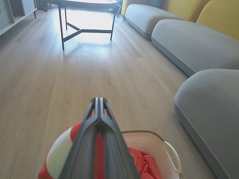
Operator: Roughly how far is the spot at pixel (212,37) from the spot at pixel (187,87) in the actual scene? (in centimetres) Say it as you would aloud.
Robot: Seventy-five centimetres.
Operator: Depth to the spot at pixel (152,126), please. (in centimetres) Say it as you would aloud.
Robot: Seventy-six centimetres.
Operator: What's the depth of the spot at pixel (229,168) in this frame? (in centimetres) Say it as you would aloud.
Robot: Fifty centimetres.
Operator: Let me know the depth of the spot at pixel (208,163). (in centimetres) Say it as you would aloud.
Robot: Sixty-six centimetres.
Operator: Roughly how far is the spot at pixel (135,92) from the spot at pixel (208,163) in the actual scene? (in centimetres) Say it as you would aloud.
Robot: Fifty-six centimetres.
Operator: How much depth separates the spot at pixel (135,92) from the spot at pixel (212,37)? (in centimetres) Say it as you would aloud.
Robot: Sixteen centimetres.
